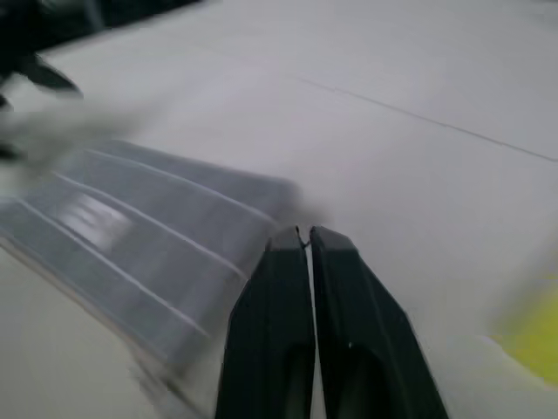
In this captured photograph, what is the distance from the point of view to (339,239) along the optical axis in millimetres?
82

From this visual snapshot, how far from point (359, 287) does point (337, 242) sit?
1.5cm

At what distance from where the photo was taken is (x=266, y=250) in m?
0.079

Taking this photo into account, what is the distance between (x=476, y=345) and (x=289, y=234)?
0.130 m

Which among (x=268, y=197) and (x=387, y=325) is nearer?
(x=387, y=325)

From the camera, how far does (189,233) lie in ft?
0.666

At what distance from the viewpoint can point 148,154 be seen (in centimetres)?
27.2

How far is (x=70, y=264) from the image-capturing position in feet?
0.664

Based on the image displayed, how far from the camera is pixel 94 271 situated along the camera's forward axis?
196 mm

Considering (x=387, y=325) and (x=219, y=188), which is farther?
(x=219, y=188)

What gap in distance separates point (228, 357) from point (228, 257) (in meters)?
0.132

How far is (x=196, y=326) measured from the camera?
0.166 metres

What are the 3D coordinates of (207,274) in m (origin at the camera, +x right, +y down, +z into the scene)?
(-0.035, 0.035, 0.182)

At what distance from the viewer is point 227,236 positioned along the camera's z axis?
0.649 ft

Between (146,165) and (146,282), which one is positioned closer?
(146,282)

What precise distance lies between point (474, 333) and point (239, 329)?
0.149 meters

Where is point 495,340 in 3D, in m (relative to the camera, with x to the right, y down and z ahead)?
(0.103, 0.062, 0.159)

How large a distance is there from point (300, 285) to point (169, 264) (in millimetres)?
138

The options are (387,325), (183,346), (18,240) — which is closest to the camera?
(387,325)

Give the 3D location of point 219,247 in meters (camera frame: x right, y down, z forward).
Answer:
(-0.031, 0.021, 0.193)

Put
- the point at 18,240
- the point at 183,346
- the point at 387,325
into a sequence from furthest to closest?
the point at 18,240 > the point at 183,346 > the point at 387,325

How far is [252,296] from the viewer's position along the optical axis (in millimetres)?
67

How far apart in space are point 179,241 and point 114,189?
7.9 cm
